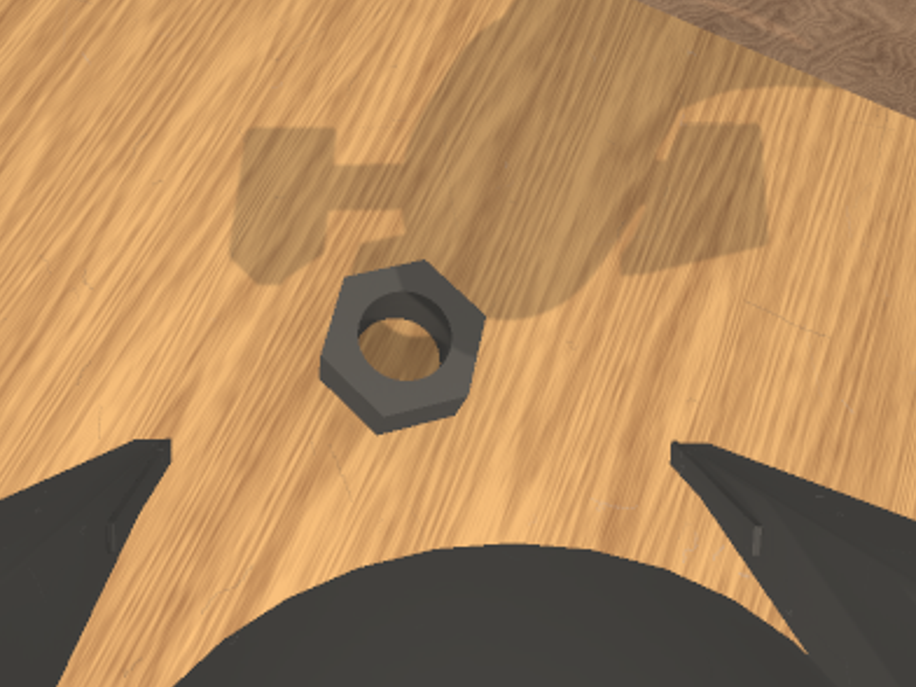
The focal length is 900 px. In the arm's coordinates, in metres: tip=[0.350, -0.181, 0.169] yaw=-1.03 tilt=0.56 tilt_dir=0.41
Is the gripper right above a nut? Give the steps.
Nut: pixel (419, 307)
Going straight down, the gripper lands at: (385, 510)
Offset right in the picture ≈ 0.008 m
Offset up in the picture ≈ 0.051 m
Picture right, in the arm's axes = (cos(yaw), sin(yaw)) = (cos(-1.03), sin(-1.03)) = (0.515, -0.857)
Picture up, in the arm's axes = (-sin(yaw), cos(yaw)) = (0.857, 0.515)
Move = offset right × picture right + offset up × picture up = 0.008 × (0.515, -0.857) + 0.051 × (0.857, 0.515) = (0.048, 0.019) m
Target = tip + move = (0.350, -0.181) + (0.048, 0.019) = (0.398, -0.162) m
Distance to move = √(0.048² + 0.019²) = 0.052 m
Lined up (within 0.02 m)? 0.052 ≥ 0.02, so no
